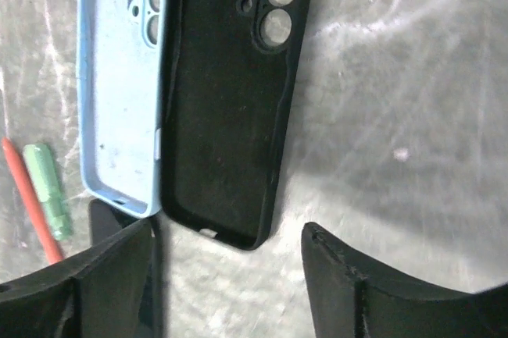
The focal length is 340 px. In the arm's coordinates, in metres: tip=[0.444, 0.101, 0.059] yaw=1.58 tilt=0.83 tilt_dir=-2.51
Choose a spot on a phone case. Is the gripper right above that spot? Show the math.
Phone case: pixel (232, 72)
Spot straight below the gripper: (268, 206)
Offset right in the image ~ -0.021 m
Offset up in the image ~ 0.069 m
Image right, in the arm's axes = (cos(yaw), sin(yaw)) = (cos(1.58), sin(1.58)) = (-0.009, 1.000)
Image up, in the arm's axes = (-sin(yaw), cos(yaw)) = (-1.000, -0.009)
Move = offset right * image right + offset up * image up = -0.021 * (-0.009, 1.000) + 0.069 * (-1.000, -0.009) = (-0.069, -0.022) m
Target = tip + move = (0.444, 0.101) + (-0.069, -0.022) = (0.375, 0.079) m
Length of the move = sqrt((-0.069)**2 + (-0.022)**2) = 0.072 m
Lined up (within 0.02 m)? 0.072 >= 0.02, so no
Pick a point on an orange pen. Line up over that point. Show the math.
Orange pen: pixel (13, 159)
Spot straight below the gripper: (268, 206)
Offset right in the image ~ -0.259 m
Offset up in the image ~ 0.005 m
Image right, in the arm's axes = (cos(yaw), sin(yaw)) = (cos(1.58), sin(1.58)) = (-0.009, 1.000)
Image up, in the arm's axes = (-sin(yaw), cos(yaw)) = (-1.000, -0.009)
Move = offset right * image right + offset up * image up = -0.259 * (-0.009, 1.000) + 0.005 * (-1.000, -0.009) = (-0.003, -0.259) m
Target = tip + move = (0.444, 0.101) + (-0.003, -0.259) = (0.441, -0.158) m
Length of the move = sqrt((-0.003)**2 + (-0.259)**2) = 0.259 m
Lined up before moving (within 0.02 m)? 0.259 >= 0.02, so no
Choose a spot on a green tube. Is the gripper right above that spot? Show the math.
Green tube: pixel (37, 154)
Spot straight below the gripper: (268, 206)
Offset right in the image ~ -0.209 m
Offset up in the image ~ 0.015 m
Image right, in the arm's axes = (cos(yaw), sin(yaw)) = (cos(1.58), sin(1.58)) = (-0.009, 1.000)
Image up, in the arm's axes = (-sin(yaw), cos(yaw)) = (-1.000, -0.009)
Move = offset right * image right + offset up * image up = -0.209 * (-0.009, 1.000) + 0.015 * (-1.000, -0.009) = (-0.013, -0.209) m
Target = tip + move = (0.444, 0.101) + (-0.013, -0.209) = (0.431, -0.108) m
Length of the move = sqrt((-0.013)**2 + (-0.209)**2) = 0.209 m
Lined up (within 0.02 m)? 0.209 >= 0.02, so no
